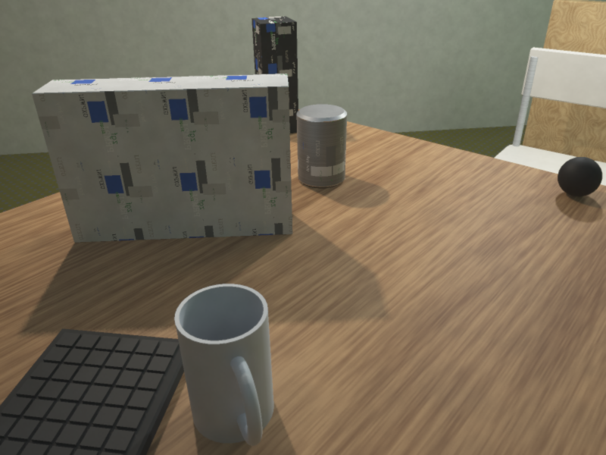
Along the camera's optical axis, how much farther is the spot at (282, 52) than the mug @ (226, 359)? (Unit: centimetres) Digits only. 56
Along the camera's optical axis, how much farther is the ball @ (579, 177) than the box @ (170, 155)? (Unit: centimetres) Digits only. 11
Along the camera's optical axis, how much farther is the can @ (321, 145) than the spot at (414, 261)? (Unit: centimetres) Digits only. 13
Along the camera's optical axis, how much farther is the spot at (227, 275) than the spot at (225, 422)? (Unit: centimetres) Digits only. 20
Along the camera's optical axis, how much farther is the spot at (104, 219) than the spot at (203, 333)? (Unit: centimetres) Digits only. 22
How far is the spot at (450, 415) from where the picture was taken? (Unit: centimetres) Digits only. 40
